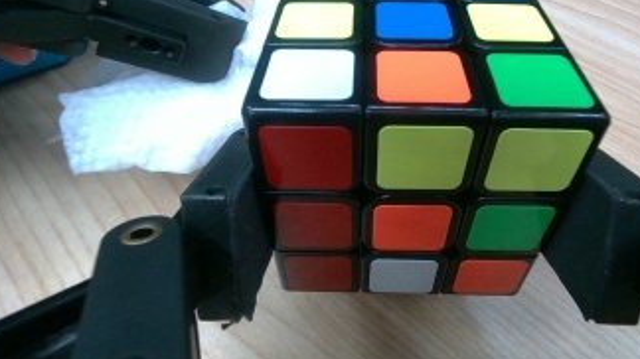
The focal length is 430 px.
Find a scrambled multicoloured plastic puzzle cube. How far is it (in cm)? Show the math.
Pixel: (427, 119)
Endpoints: (247, 127), (603, 134)
Size in pixels = √((603 - 247)² + (134 - 127)²) = 356 px
True size ≈ 5.2 cm
Depth = focal length × true size / size in pixels = 430 × 5.2 / 356 = 6.3 cm
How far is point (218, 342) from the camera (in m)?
0.124
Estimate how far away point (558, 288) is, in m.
0.133
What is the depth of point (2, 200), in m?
0.154
